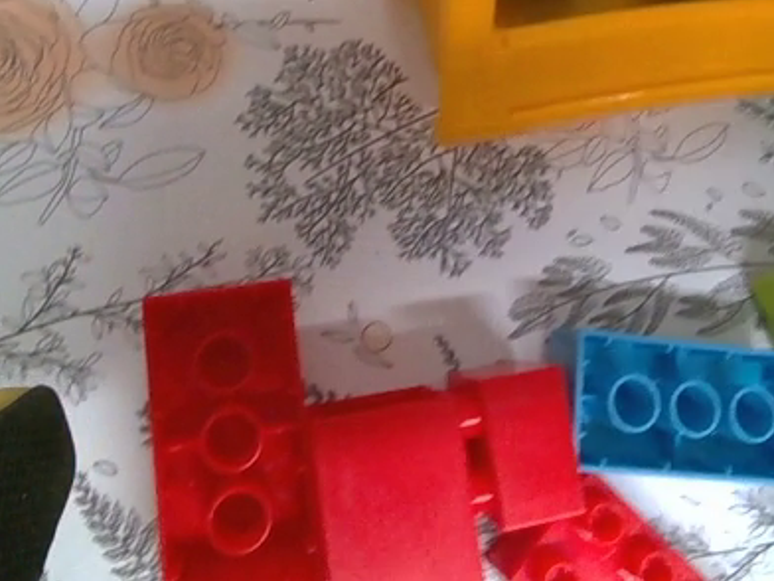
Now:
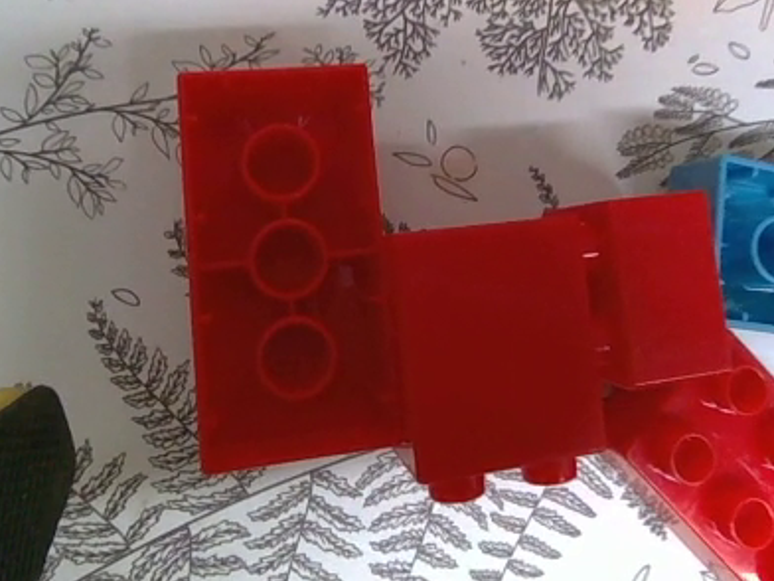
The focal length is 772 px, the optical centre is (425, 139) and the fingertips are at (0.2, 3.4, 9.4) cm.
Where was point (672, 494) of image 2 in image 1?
out of view
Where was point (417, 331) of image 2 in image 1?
[332, 497]
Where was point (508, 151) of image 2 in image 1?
[417, 322]
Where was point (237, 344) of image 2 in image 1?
[193, 512]
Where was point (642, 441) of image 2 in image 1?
[525, 569]
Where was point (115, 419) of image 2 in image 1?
[98, 571]
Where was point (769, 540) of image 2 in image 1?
out of view
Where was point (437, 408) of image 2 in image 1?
[348, 559]
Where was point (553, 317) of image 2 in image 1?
[439, 478]
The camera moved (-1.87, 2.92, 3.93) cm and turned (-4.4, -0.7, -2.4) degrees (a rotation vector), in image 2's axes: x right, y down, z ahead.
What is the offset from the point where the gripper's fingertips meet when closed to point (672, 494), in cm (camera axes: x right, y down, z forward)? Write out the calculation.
Match in image 1: out of view, so can't triangulate
Depth ≈ 13.8 cm
Right of the camera = (x - centre x) × depth / focal length = (672 - 425) × 13.8 / 772 = 4.4 cm
Down from the camera = (y - centre y) × depth / focal length = (494 - 139) × 13.8 / 772 = 6.3 cm
From the fingertips = (right, down, depth) - fingertips = (4.4, 6.3, 13.8) - (0.2, 3.4, 9.4) = (4.2, 2.9, 4.4) cm
Between the fingers? no
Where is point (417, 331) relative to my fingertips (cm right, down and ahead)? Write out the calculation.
Match in image 1: (332, 497)
Lens distortion: small
Corrected for the turn = (332, 497) rotated by (4.4, 0.7, 2.4) degrees = (331, 423)
Disparity in y = 423 - 331 = 92 px
Pixels from centre = 423 - 139 = 284 px
Depth = (focal length × move down - pixels from centre × move ahead) / disparity = (772 × 2.92 - 284 × 3.93) / 92 = (2254.24 - 1116.12) / 92 = 1138.12 / 92 = 12.4 cm
Right of the camera = (x - centre x) × depth / focal length = (417 - 425) × 12.4 / 772 = -0.1 cm
Down from the camera = (y - centre y) × depth / focal length = (331 - 139) × 12.4 / 772 = 3.1 cm
From the fingertips = (right, down, depth) - fingertips = (-0.1, 3.1, 12.4) - (0.2, 3.4, 9.4) = (-0.3, -0.3, 3.0) cm
Between the fingers? no
